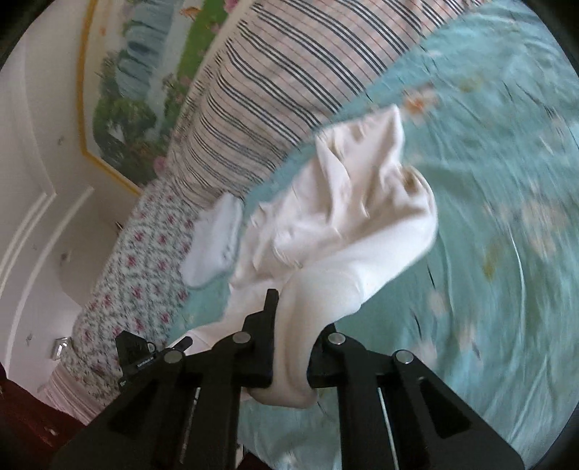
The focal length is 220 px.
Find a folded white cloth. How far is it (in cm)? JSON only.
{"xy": [214, 242], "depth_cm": 76.3}
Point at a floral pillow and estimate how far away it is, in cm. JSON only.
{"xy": [138, 271], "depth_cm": 70.3}
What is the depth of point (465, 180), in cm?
16.4
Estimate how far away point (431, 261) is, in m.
0.164
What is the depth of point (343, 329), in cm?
21.1
